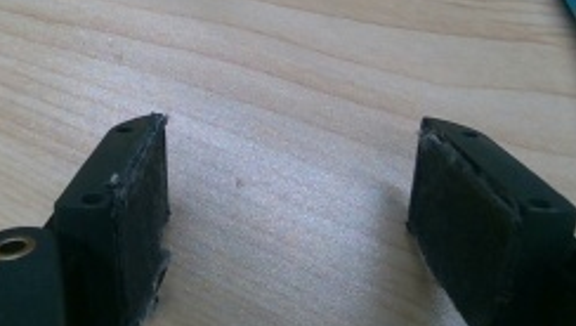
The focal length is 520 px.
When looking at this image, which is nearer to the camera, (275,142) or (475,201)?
(475,201)

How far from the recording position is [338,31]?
0.13 metres

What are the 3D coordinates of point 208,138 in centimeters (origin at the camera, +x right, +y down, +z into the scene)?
(-1.8, -0.6, 11.7)

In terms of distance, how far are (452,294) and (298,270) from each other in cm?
3.1

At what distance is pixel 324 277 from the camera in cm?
10.4

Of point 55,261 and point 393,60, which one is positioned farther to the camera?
point 393,60

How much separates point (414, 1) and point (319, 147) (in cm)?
5.3

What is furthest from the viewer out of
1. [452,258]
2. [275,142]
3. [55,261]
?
[275,142]

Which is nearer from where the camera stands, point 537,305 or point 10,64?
point 537,305

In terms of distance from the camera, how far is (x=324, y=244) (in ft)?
0.35

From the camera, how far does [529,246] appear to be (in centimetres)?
6.9

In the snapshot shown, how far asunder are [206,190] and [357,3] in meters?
0.07

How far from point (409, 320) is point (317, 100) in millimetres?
52

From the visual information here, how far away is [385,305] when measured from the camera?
10.3 centimetres

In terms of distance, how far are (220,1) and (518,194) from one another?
0.310 feet

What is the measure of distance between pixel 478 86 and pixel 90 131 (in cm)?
9.3

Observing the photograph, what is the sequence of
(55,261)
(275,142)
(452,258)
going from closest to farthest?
(55,261) → (452,258) → (275,142)

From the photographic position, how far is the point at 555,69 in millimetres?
132

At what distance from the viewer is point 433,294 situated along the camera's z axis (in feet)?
0.34

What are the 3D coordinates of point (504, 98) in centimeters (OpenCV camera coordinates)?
(5.2, -1.6, 12.7)

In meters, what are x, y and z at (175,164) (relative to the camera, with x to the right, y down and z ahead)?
(-0.025, 0.000, 0.113)

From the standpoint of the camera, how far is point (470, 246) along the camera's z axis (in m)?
0.08

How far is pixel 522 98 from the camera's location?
0.419 feet
